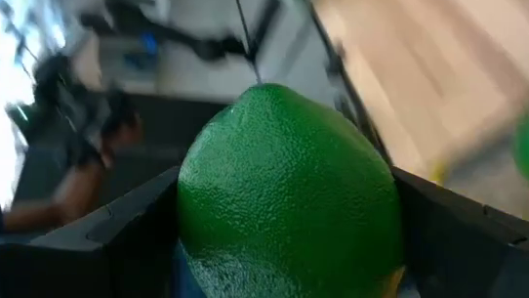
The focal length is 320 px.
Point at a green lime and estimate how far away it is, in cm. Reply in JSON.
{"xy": [289, 194], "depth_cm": 7.6}
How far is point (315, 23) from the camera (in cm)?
63.7
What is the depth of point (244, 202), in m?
0.08
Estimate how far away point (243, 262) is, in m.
0.08
